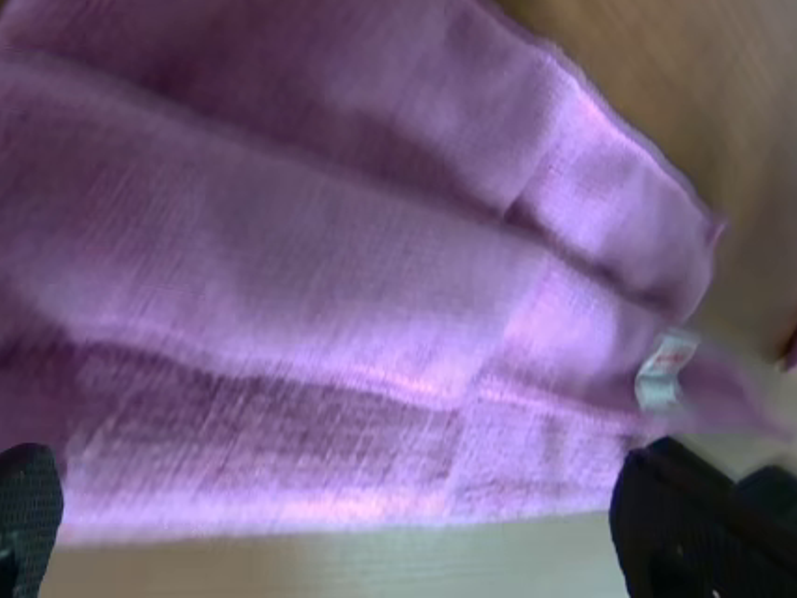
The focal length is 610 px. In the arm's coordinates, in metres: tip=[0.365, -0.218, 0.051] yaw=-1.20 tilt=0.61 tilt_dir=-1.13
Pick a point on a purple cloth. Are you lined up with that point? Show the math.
Purple cloth: at (284, 262)
Where the gripper would land if lowered vertically: (221, 372)
Error right in the image ≈ 0.010 m
Error up in the image ≈ 0.024 m
Image right, in the arm's axes = (cos(yaw), sin(yaw)) = (cos(-1.20), sin(-1.20)) = (0.362, -0.932)
Image up, in the arm's axes = (-sin(yaw), cos(yaw)) = (0.932, 0.362)
Move = error right × image right + error up × image up = 0.010 × (0.362, -0.932) + 0.024 × (0.932, 0.362) = (0.026, -0.001) m
New position = tip + move = (0.365, -0.218) + (0.026, -0.001) = (0.391, -0.219) m
Length of the move = √(0.026² + (-0.001)²) = 0.026 m
Lined up (within 0.02 m)? 0.026 ≥ 0.02, so no
